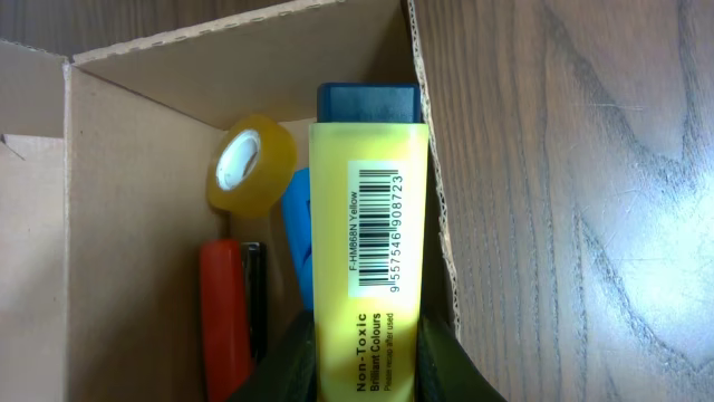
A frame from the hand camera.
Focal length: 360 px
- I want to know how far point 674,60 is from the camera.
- Approximately 7 in.
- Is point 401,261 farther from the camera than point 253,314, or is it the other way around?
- Point 253,314 is deeper.
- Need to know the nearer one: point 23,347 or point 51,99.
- I'd say point 51,99.
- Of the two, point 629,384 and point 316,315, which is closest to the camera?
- point 316,315
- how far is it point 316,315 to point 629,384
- 7 in
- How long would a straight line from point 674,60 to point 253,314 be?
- It's about 10 in.
